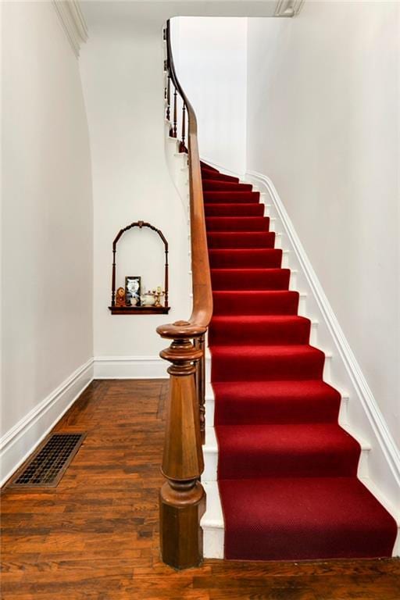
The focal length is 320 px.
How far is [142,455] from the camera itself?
2084 mm

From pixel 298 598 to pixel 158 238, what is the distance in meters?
3.30

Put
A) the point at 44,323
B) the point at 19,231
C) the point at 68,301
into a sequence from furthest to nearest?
the point at 68,301 > the point at 44,323 > the point at 19,231

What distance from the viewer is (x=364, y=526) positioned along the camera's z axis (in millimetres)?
1348

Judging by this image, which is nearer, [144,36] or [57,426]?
[57,426]

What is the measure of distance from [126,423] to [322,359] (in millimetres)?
1550

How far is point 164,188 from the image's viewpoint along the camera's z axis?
3.77m

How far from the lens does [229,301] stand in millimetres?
2574

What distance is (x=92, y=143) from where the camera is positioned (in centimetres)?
364

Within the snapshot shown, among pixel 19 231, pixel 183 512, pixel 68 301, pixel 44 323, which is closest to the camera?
pixel 183 512

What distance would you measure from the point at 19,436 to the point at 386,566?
2010 millimetres

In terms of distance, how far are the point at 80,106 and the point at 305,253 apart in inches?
106

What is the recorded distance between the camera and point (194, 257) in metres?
1.77

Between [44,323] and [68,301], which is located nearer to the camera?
[44,323]

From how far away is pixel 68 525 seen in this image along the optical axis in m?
1.51

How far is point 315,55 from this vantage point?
249 cm

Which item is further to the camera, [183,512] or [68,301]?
[68,301]

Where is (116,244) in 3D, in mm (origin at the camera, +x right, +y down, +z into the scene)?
(-966, -649, 3770)

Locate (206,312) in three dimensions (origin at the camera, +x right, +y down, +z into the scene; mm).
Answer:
(30, 58, 1466)

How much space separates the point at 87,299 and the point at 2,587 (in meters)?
2.64

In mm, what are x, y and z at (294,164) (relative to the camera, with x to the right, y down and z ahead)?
(864, -1244, 2980)

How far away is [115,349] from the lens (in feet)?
12.3

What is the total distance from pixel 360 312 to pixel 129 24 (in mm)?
3553
